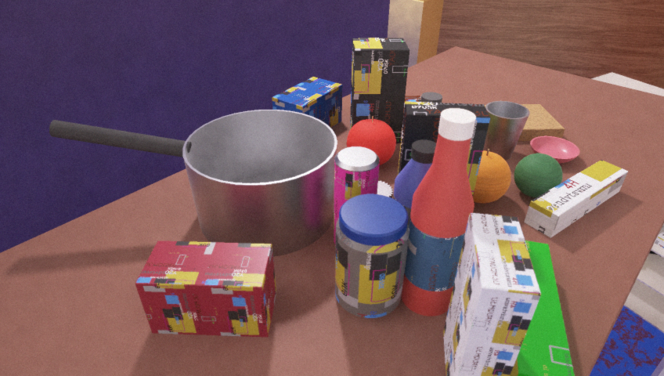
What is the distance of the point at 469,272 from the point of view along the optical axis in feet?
1.232

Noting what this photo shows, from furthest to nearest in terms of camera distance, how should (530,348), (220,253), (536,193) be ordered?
1. (536,193)
2. (220,253)
3. (530,348)

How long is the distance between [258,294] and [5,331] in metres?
0.286

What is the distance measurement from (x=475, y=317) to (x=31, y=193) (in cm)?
82.1

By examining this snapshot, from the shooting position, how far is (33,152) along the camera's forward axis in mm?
804

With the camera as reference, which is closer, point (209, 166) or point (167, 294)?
point (167, 294)

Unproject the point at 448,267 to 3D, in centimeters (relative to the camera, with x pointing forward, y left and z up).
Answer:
(46.6, -11.9, -8.1)

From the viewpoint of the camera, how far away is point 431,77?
110.1cm

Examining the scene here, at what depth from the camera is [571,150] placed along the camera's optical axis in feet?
2.575

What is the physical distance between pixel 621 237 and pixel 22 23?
0.947 meters

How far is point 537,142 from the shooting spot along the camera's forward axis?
2.647 ft

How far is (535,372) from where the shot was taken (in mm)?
405

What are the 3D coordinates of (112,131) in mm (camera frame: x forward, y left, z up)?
(585, 283, 72)

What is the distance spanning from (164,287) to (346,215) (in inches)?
7.58

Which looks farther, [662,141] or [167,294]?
[662,141]

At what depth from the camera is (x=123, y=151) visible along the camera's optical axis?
36.67 inches

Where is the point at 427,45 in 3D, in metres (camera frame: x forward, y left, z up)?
(2.755, -0.581, 0.862)

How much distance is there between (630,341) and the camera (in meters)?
1.558

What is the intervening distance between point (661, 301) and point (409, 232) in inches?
67.91

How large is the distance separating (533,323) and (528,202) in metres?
0.277

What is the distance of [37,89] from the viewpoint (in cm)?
77.0

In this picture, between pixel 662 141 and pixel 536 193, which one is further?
pixel 662 141

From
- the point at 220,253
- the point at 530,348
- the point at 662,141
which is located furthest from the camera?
the point at 662,141
